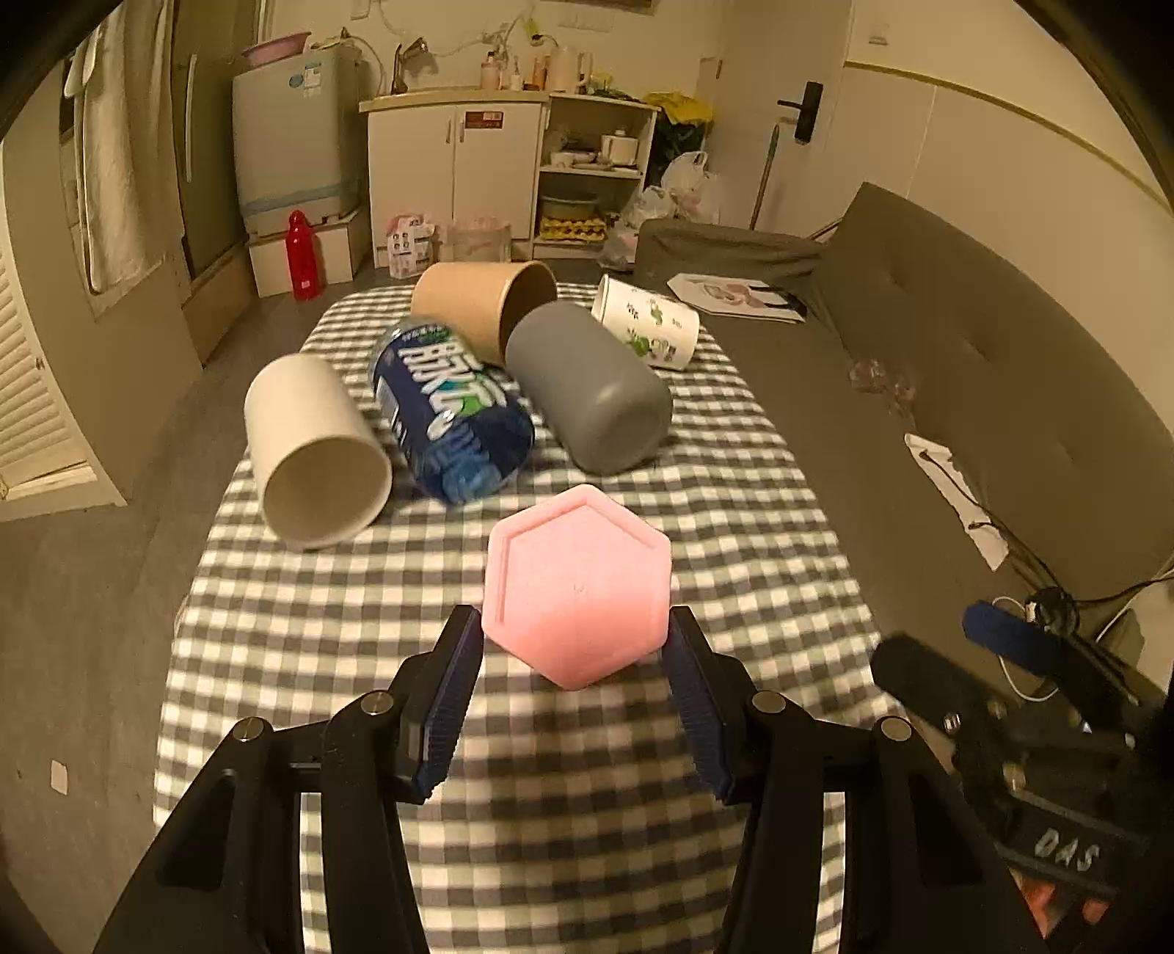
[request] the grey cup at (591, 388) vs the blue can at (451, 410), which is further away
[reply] The grey cup.
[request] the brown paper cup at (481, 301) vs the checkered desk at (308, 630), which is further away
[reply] The brown paper cup.
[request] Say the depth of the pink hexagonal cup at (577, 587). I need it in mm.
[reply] 109 mm.
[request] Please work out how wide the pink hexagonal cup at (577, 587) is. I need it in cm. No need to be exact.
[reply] 5 cm.
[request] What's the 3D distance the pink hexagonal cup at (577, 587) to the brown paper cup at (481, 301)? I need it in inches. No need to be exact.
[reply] 9 in.
